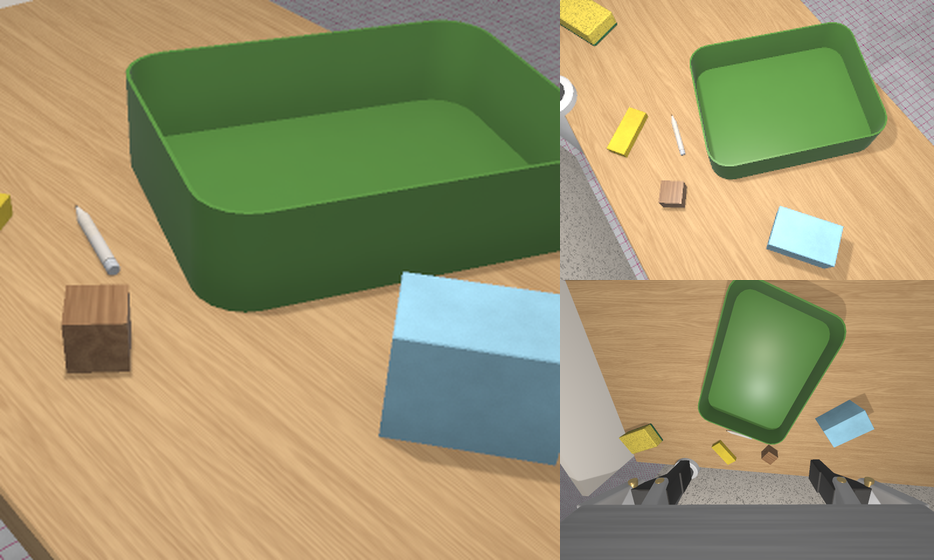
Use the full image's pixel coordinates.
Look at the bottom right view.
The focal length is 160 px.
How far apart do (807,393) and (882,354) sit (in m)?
0.196

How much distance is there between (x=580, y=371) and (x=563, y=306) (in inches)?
6.26

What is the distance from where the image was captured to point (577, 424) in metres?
0.440

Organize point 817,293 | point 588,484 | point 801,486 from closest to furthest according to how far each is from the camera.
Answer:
1. point 817,293
2. point 588,484
3. point 801,486

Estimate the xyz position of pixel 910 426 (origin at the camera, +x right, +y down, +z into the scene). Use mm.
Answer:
(454, 17, 431)

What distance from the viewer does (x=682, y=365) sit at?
41.9 centimetres

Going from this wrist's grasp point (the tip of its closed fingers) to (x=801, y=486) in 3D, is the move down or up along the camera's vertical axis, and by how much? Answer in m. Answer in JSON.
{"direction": "down", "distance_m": 0.265}

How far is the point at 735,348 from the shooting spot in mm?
384

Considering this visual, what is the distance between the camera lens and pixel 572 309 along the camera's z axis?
1.355ft

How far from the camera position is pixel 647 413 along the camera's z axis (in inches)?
19.62

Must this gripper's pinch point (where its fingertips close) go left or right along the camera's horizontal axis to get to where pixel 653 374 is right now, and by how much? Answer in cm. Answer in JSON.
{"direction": "left", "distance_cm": 26.6}

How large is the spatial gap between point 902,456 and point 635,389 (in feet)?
2.728

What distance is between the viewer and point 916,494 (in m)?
0.677

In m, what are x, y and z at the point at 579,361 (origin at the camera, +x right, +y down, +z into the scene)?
(-0.470, -0.164, 0.436)

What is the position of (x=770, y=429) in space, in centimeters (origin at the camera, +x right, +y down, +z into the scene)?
(7.2, 2.9, 47.7)

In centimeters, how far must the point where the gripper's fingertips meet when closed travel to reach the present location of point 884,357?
44.5

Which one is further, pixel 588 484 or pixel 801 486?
pixel 801 486

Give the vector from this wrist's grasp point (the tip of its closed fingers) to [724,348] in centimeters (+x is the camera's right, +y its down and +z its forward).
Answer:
(-5.8, -21.4, 27.3)

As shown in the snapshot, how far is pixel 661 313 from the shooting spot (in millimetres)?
368

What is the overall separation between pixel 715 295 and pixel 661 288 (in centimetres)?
12.3

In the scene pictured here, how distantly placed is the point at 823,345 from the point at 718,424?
0.314m

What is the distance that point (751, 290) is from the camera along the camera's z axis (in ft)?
1.083

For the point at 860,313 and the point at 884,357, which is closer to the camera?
the point at 860,313

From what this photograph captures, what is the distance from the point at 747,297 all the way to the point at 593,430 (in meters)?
0.581

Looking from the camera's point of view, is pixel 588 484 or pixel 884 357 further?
pixel 588 484

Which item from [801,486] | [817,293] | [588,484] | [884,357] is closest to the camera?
[817,293]

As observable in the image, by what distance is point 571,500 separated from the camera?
187.7 cm
